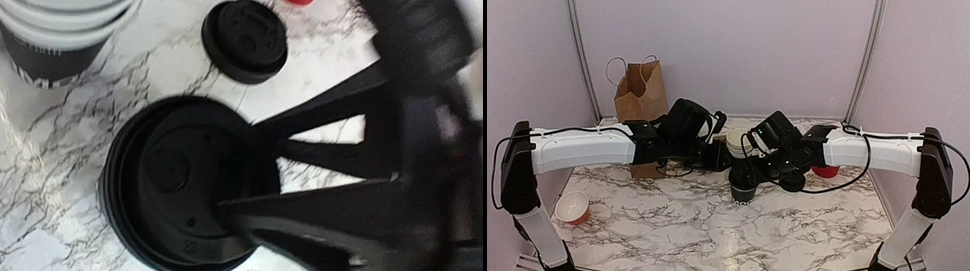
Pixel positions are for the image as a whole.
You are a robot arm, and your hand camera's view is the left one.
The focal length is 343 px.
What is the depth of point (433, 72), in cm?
7.0
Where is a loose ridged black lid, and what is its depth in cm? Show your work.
Position in the image: (245, 41)
Edge pixels: (215, 6), (275, 74)
Size in pixels = √((275 - 215)² + (74 - 6)²) = 91 px
Real size ≈ 8.7 cm
Depth = focal length × real size / size in pixels = 343 × 8.7 / 91 = 32.8 cm
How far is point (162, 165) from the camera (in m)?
0.141
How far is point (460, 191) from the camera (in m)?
0.082
